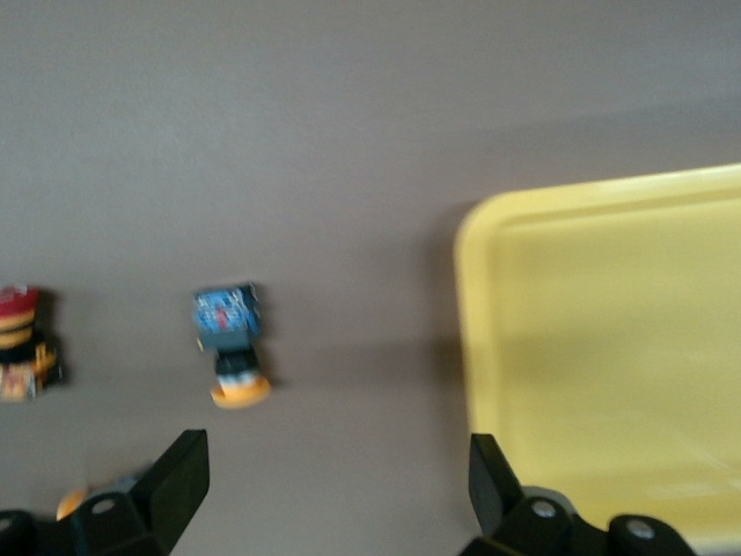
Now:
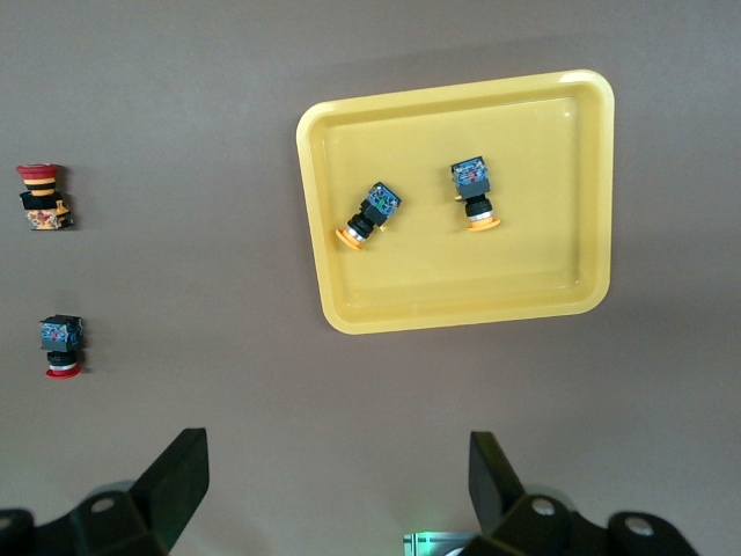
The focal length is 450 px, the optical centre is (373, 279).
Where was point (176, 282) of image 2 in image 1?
[229, 468]
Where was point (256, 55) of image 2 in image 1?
[384, 110]
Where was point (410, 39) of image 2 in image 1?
[654, 84]
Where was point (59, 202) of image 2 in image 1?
[40, 347]
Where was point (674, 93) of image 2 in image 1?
out of view
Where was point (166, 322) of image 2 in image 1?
[209, 528]
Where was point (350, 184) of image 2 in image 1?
[531, 320]
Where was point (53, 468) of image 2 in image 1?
out of view
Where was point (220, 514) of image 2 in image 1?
out of view
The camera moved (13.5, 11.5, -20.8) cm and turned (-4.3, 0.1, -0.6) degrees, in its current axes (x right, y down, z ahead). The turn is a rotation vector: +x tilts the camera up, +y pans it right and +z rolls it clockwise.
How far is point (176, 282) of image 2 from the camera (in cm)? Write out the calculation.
In image 1: (229, 468)
Lens distortion: small
Corrected for the turn = (229, 468) rotated by (4.3, -0.1, 0.6) degrees = (230, 428)
Parallax in y = 428 - 282 = 146 px
Pixels from centre = 428 - 279 = 149 px
Depth = (focal length · move down - pixels from centre · move ahead) / parallax = (450 · 11.5 - 149 · (-20.8)) / 146 = (5175 - (-3099.2)) / 146 = 8274.2 / 146 = 56.7 cm
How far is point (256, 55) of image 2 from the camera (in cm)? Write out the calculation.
In image 1: (384, 110)
Lens distortion: small
Corrected for the turn = (384, 110) rotated by (4.3, -0.1, 0.6) degrees = (386, 70)
Parallax in x = 386 - 256 = 130 px
Pixels from centre = 386 - 373 = 13 px
Depth = (focal length · move right - pixels from centre · move ahead) / parallax = (450 · 13.5 - 13 · (-20.8)) / 130 = (6075 - (-270.4)) / 130 = 6345.4 / 130 = 48.8 cm
